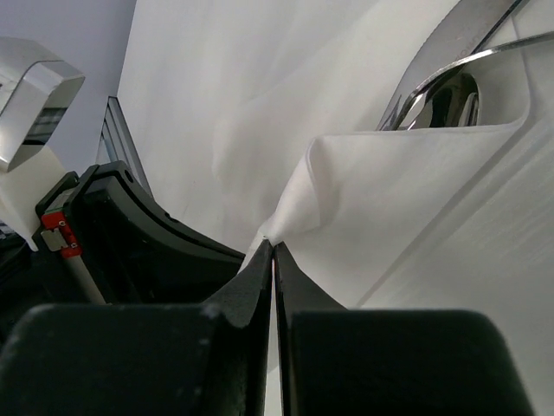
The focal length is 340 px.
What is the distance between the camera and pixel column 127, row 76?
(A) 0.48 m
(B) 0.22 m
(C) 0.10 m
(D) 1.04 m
(A)
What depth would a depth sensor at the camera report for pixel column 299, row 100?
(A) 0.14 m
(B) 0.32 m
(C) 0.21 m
(C)
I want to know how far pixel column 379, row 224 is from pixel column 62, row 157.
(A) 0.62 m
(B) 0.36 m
(A)
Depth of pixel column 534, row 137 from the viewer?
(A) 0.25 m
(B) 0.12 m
(B)
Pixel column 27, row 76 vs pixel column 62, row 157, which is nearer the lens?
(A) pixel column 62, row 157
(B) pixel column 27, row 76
(B)
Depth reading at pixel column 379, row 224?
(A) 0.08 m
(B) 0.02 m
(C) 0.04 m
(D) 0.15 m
(D)
